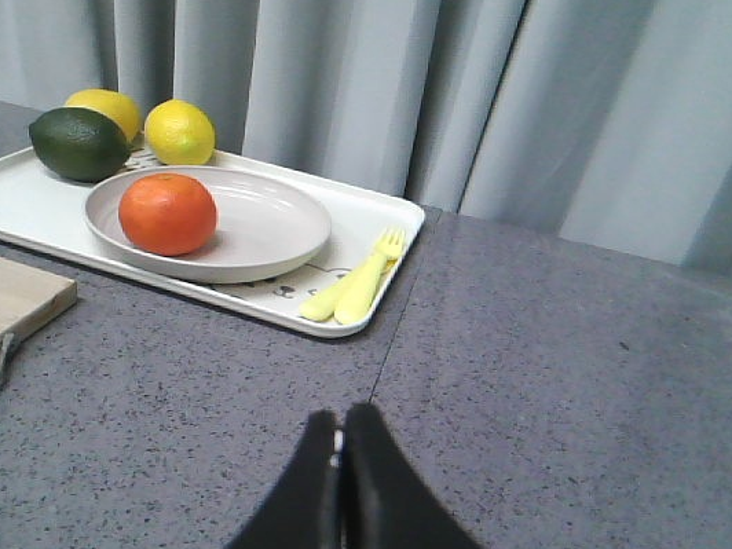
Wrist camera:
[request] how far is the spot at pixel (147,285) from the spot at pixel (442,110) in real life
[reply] 36 cm
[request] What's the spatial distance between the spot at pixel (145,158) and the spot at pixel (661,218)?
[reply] 53 cm
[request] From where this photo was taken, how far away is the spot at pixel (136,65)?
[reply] 75 cm
